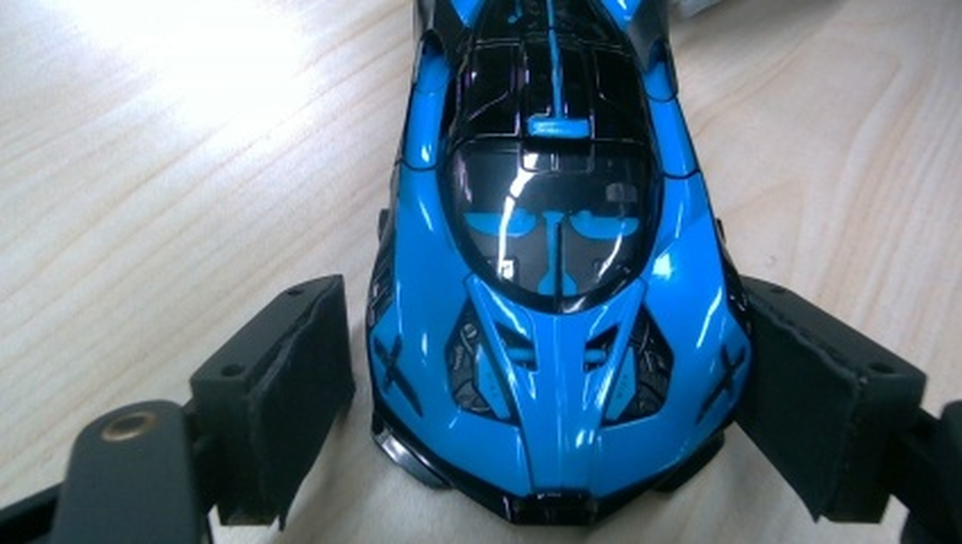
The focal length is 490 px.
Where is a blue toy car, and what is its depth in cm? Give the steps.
Position in the image: (559, 345)
Opposite edges: (377, 261), (729, 261)
Size in pixels = 729 - 377 = 352 px
Real size ≈ 5.8 cm
Depth = focal length · real size / size in pixels = 490 · 5.8 / 352 = 8.1 cm
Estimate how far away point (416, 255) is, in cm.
8.0
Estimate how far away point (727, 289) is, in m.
0.079
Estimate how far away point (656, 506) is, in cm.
9.3
